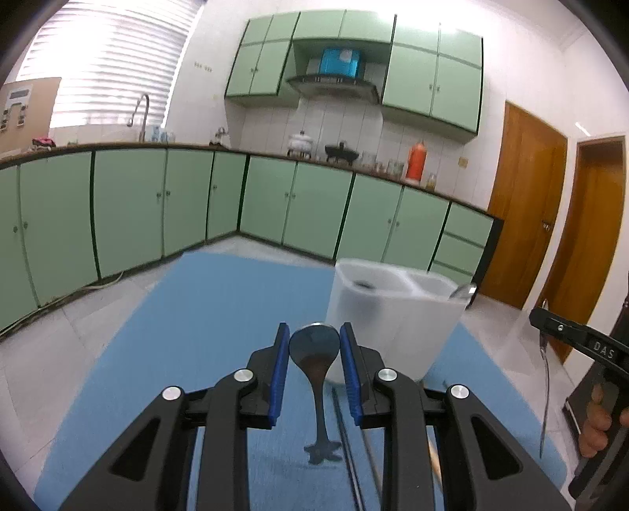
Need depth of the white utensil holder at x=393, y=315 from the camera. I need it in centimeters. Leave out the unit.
21.0
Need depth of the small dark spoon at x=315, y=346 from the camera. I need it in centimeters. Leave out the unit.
11.1
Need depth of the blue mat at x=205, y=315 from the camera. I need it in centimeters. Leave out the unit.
30.0
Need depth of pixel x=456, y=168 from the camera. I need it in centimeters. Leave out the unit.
179.2
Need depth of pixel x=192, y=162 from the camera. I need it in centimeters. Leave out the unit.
133.1
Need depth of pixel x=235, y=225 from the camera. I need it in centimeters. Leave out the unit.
209.0
